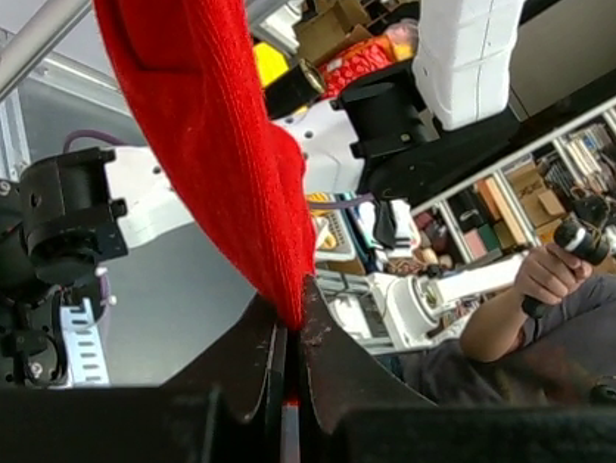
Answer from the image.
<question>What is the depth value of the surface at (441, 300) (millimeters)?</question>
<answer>1091</answer>
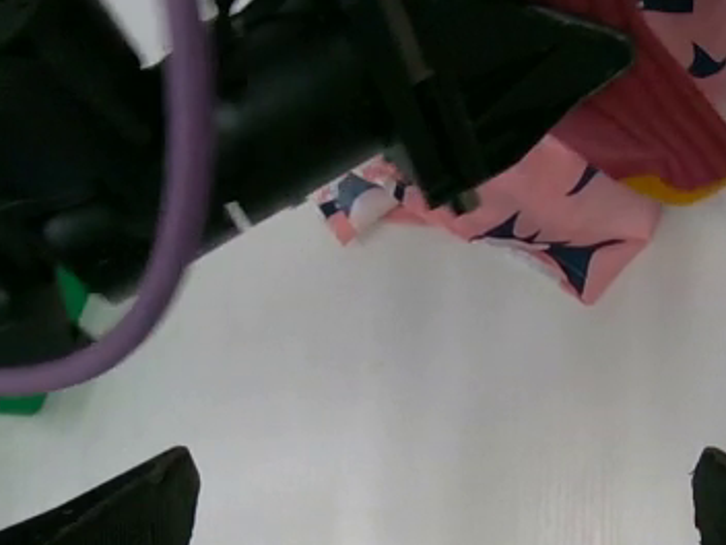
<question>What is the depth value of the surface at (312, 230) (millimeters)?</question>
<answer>565</answer>
